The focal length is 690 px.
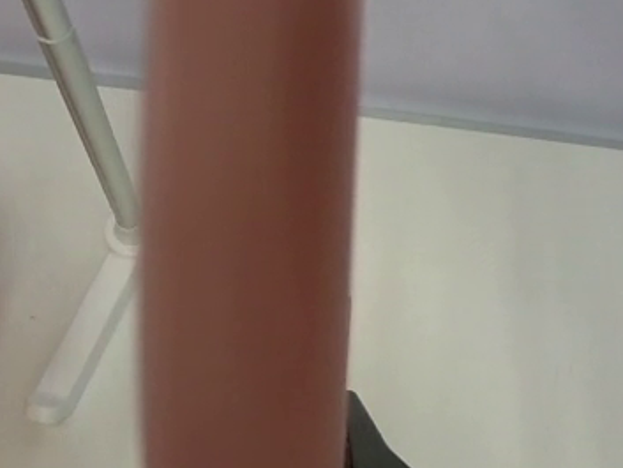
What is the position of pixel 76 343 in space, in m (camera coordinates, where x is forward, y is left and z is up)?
(0.578, 0.198, -0.092)

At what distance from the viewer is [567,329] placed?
23.18 inches

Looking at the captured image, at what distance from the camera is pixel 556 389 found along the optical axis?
1.836 ft

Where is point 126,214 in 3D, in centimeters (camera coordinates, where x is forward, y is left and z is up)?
(59.6, 15.7, 1.5)

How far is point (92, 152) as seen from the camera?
0.523 m

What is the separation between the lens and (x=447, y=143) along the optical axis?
702 millimetres

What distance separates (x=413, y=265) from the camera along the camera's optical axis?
0.628 metres

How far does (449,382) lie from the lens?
0.566m

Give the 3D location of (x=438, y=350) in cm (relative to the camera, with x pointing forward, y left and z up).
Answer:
(58.2, -10.8, -10.0)

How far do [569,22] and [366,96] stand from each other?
21.0 centimetres

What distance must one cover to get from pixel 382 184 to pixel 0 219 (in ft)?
1.204

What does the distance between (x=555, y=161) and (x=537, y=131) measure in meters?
0.040

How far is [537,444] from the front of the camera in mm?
536

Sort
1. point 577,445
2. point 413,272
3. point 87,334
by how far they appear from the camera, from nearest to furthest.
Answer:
1. point 577,445
2. point 87,334
3. point 413,272

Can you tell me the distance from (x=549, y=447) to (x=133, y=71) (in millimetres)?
564

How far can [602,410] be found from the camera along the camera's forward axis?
1.800 feet

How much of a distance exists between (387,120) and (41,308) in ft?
1.248

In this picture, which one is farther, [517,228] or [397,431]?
[517,228]

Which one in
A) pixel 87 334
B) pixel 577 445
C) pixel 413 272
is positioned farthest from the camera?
pixel 413 272

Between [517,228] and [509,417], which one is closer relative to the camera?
[509,417]

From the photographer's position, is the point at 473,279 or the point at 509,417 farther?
the point at 473,279

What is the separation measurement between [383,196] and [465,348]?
0.560 feet

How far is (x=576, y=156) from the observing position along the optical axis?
2.264ft
